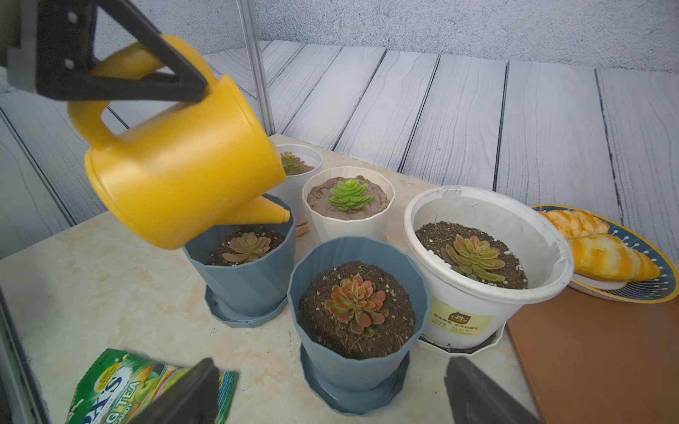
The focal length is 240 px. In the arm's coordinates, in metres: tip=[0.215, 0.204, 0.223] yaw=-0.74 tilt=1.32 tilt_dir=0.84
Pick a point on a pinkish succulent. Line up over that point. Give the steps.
Pinkish succulent: at (247, 247)
Where the gripper would land: below the image
Offset right in the image ≈ -0.124 m
Offset up in the image ≈ 0.186 m
Image right, in the arm's axes = (cos(yaw), sin(yaw)) = (cos(-0.74), sin(-0.74)) = (0.738, -0.674)
Image up, in the arm's axes = (-sin(yaw), cos(yaw)) = (0.674, 0.738)
Move = offset right * image right + offset up * image up = -0.124 * (0.738, -0.674) + 0.186 * (0.674, 0.738) = (0.034, 0.221) m
Goal = tip + move = (0.215, 0.204) + (0.034, 0.221) = (0.249, 0.425) m
Length of the move = sqrt(0.034^2 + 0.221^2) = 0.224 m
Lined up before moving (within 0.02 m)? 0.224 >= 0.02, so no
